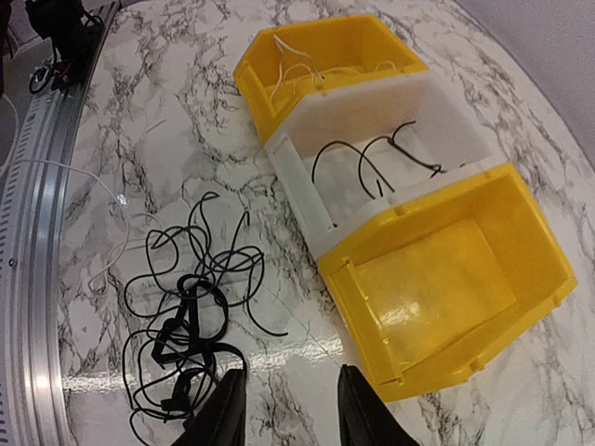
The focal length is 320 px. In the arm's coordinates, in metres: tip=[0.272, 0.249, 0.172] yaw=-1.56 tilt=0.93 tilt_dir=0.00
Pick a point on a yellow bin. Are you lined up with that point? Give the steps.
Yellow bin: pixel (521, 242)
Spot straight below the gripper: (289, 377)
Gap right in the image ≈ 0.199 m
Gap up in the image ≈ 0.088 m
Image right, in the arm's axes = (cos(yaw), sin(yaw)) = (cos(-1.56), sin(-1.56)) = (0.011, -1.000)
Image up, in the arm's axes = (-sin(yaw), cos(yaw)) = (1.000, 0.011)
Move = gap right * image right + gap up * image up = 0.199 * (0.011, -1.000) + 0.088 * (1.000, 0.011) = (0.090, -0.198) m
New position = tip + move = (0.272, 0.249) + (0.090, -0.198) = (0.362, 0.051) m
Distance to move = sqrt(0.090^2 + (-0.198)^2) = 0.217 m
Lined up (within 0.02 m)? 0.217 >= 0.02, so no
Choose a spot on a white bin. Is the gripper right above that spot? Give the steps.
White bin: pixel (297, 190)
Spot straight below the gripper: (289, 377)
Gap right in the image ≈ 0.009 m
Gap up in the image ≈ 0.144 m
Image right, in the arm's axes = (cos(yaw), sin(yaw)) = (cos(-1.56), sin(-1.56)) = (0.011, -1.000)
Image up, in the arm's axes = (-sin(yaw), cos(yaw)) = (1.000, 0.011)
Move = gap right * image right + gap up * image up = 0.009 * (0.011, -1.000) + 0.144 * (1.000, 0.011) = (0.144, -0.007) m
New position = tip + move = (0.272, 0.249) + (0.144, -0.007) = (0.416, 0.242) m
Distance to move = sqrt(0.144^2 + (-0.007)^2) = 0.144 m
Lined up (within 0.02 m)? 0.144 >= 0.02, so no
